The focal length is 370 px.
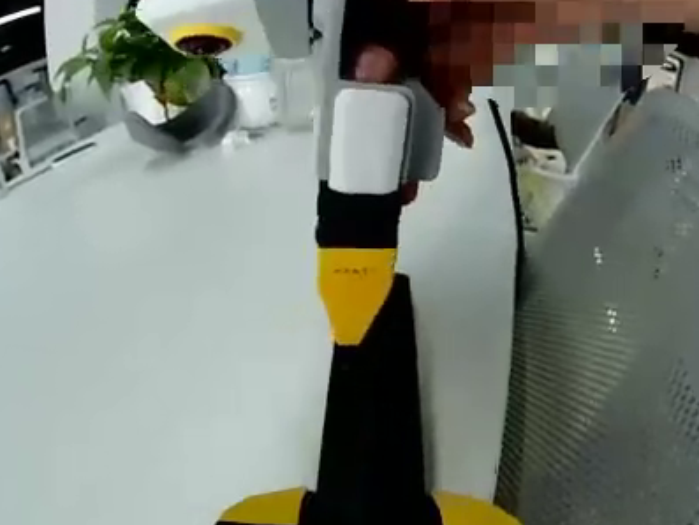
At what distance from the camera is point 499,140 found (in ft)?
1.689

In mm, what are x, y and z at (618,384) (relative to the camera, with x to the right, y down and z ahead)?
(112, 48, 119)

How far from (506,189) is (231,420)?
12.75 inches

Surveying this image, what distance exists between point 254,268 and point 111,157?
0.542m

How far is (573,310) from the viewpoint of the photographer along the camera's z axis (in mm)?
171

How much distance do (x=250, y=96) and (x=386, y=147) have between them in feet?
1.698

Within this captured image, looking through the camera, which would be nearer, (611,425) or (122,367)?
(611,425)

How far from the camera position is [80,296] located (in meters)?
0.225

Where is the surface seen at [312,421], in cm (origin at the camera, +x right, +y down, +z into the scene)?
(-1.6, 6.6, 14.5)

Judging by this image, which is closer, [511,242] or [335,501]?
[335,501]

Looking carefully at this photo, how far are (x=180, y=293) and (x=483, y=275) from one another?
0.636ft

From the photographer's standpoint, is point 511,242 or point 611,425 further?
point 511,242

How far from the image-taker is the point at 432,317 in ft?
0.640

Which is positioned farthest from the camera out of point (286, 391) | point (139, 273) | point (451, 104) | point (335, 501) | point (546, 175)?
point (546, 175)

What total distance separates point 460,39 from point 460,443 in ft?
0.498

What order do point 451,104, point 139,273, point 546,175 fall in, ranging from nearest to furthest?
1. point 451,104
2. point 139,273
3. point 546,175

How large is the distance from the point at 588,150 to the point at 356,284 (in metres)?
1.043

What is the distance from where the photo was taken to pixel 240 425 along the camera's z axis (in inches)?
5.63

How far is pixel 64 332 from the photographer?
0.194 metres

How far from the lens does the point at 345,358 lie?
0.155 m

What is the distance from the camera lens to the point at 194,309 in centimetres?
20.8

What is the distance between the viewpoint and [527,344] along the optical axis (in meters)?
0.190

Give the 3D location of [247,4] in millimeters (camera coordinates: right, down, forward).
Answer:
(-33, -81, 92)
